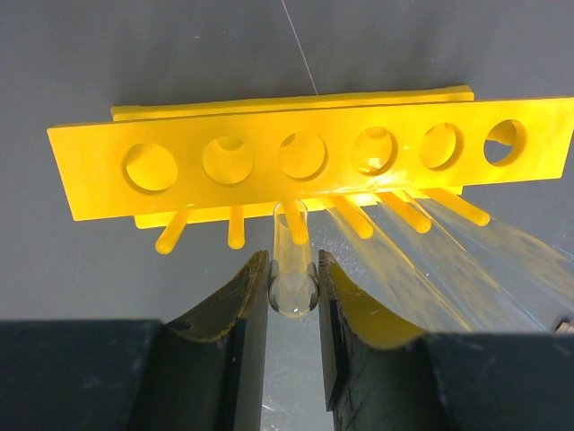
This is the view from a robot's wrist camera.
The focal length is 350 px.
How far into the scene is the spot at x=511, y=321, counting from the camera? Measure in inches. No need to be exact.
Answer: Its depth is about 13 in.
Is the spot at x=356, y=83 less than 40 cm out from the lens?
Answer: Yes
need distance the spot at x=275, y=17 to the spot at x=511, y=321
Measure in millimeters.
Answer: My estimate is 330 mm.
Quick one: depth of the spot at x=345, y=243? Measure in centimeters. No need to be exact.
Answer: Approximately 27 cm.
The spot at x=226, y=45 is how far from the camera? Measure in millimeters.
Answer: The depth is 211 mm.
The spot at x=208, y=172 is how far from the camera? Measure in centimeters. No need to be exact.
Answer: Roughly 15 cm.
